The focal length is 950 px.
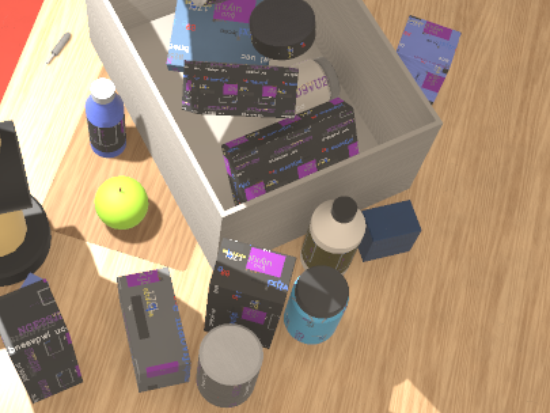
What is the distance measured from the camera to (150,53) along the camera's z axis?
136.8 cm

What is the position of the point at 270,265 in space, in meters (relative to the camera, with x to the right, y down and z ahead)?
(-0.005, 0.067, 1.068)

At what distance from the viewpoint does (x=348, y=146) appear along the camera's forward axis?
1.27 meters

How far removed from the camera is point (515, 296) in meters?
1.26

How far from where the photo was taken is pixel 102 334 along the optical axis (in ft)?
3.86

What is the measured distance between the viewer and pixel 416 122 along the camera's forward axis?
121.6cm

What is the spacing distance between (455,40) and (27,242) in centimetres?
61.4

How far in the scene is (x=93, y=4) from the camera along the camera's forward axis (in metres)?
1.26

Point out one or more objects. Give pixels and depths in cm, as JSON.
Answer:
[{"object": "bottle", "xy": [333, 235], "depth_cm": 114.5}, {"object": "box", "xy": [249, 288], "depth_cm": 105.3}]

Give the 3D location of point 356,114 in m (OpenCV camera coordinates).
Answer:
(0.115, -0.129, 1.359)

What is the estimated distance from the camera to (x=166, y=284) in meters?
1.13

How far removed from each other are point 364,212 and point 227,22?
12.41 inches

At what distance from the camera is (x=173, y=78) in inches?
53.32
